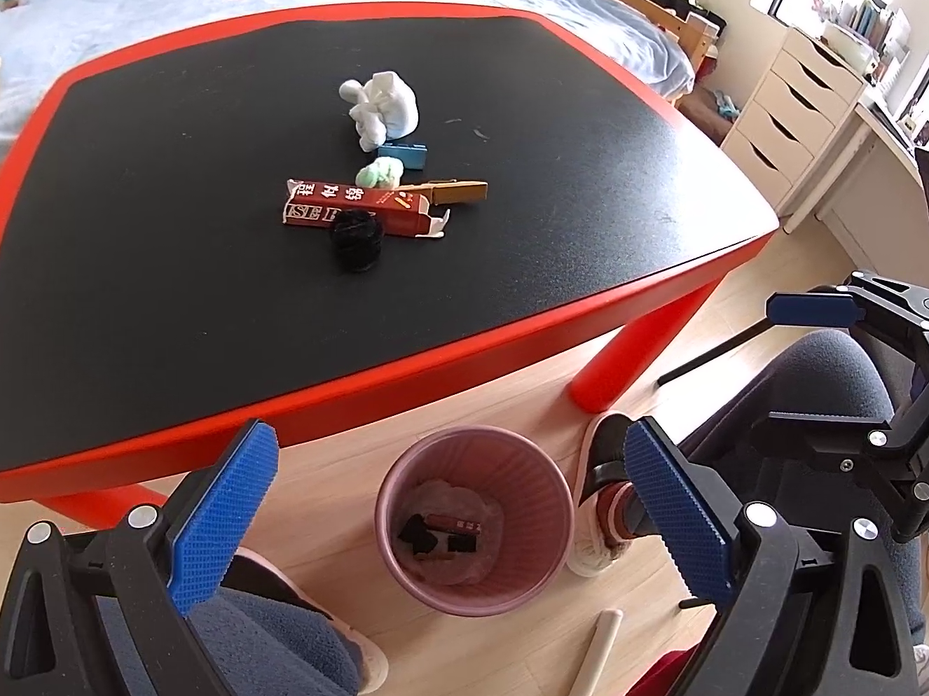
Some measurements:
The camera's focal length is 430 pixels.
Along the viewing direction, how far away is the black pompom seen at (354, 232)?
211 millimeters
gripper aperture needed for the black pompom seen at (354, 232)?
26 millimeters
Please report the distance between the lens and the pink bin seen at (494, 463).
503 millimeters
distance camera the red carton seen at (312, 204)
223 millimeters
